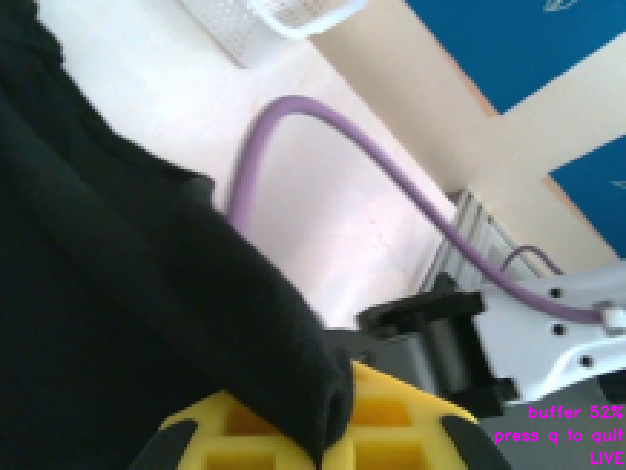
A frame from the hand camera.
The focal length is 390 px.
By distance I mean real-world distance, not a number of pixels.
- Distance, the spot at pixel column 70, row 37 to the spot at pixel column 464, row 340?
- 0.447 m.
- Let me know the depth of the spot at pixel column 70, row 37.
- 0.381 m.
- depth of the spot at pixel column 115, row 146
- 0.344 m.
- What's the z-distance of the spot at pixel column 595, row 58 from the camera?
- 0.496 m.
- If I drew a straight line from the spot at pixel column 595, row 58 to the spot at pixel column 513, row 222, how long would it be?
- 0.288 m.
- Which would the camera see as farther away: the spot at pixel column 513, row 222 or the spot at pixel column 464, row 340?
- The spot at pixel column 513, row 222.
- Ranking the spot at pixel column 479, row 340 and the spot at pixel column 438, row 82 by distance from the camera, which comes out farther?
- The spot at pixel column 438, row 82.
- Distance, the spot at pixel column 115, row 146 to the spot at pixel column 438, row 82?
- 0.485 m.
